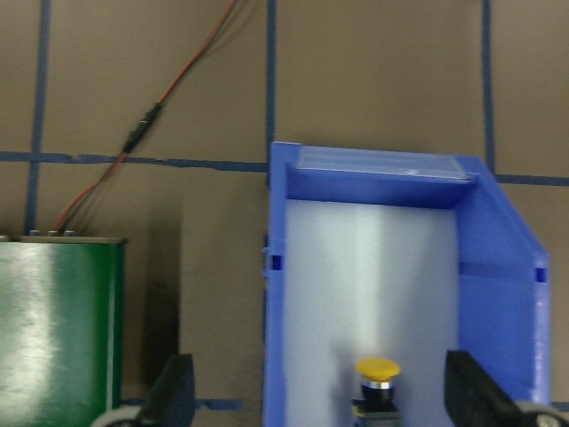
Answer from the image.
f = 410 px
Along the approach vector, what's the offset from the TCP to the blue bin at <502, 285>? 18.3 cm
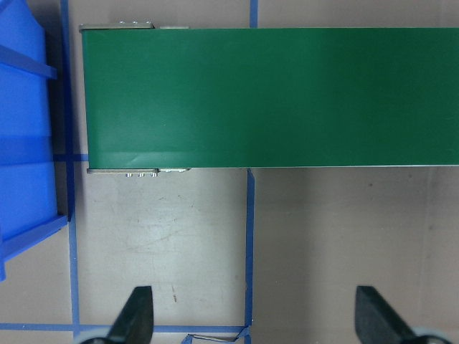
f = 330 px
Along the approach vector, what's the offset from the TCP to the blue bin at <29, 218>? 21.7 cm
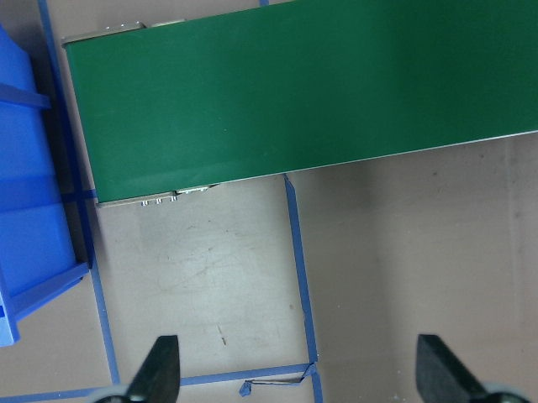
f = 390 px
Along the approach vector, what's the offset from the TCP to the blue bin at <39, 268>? 22.1 cm
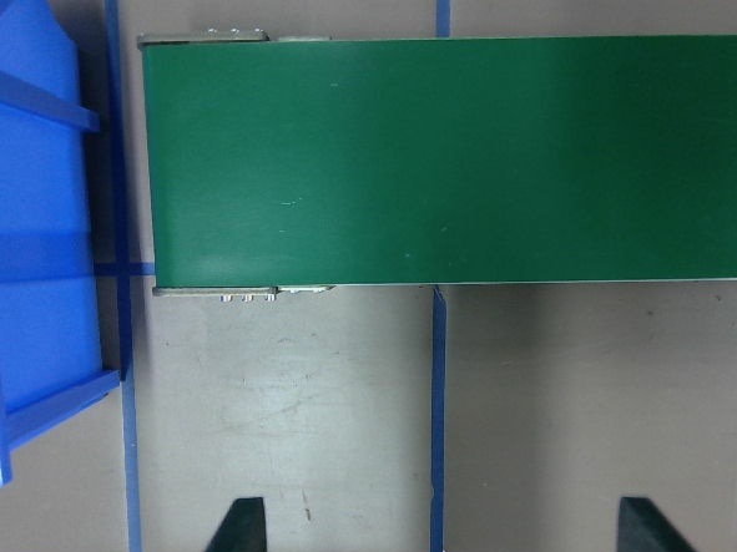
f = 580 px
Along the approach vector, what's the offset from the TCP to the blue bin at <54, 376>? 21.5 cm
